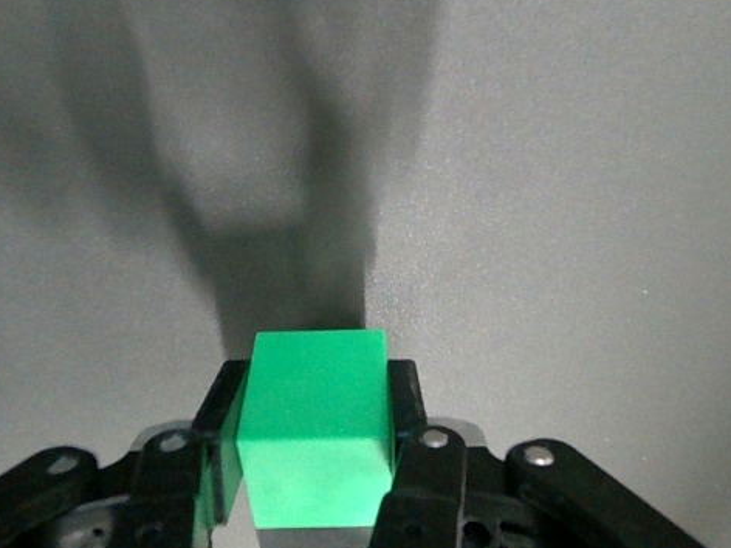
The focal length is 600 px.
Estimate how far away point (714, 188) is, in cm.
17.0
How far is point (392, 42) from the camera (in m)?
0.139
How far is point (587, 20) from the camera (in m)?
0.141
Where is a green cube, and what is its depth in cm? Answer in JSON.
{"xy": [313, 438], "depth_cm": 13.2}
